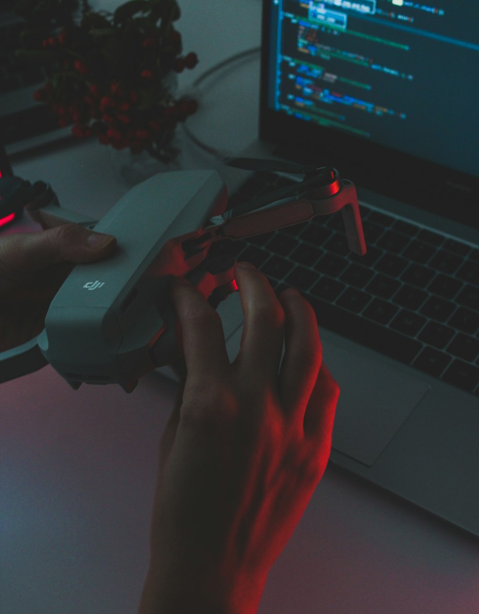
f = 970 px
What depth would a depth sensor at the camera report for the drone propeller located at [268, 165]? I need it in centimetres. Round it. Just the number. 53
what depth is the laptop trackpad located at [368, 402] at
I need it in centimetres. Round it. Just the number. 62
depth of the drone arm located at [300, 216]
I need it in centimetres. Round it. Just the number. 53
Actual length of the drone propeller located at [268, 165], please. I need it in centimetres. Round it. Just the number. 5
